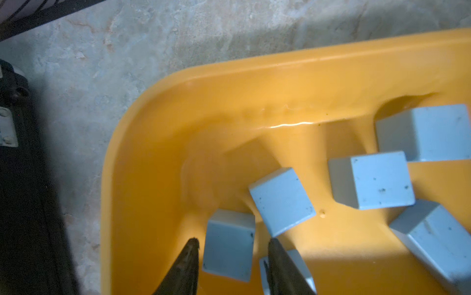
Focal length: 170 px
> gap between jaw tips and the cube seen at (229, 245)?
Roughly 8 mm.
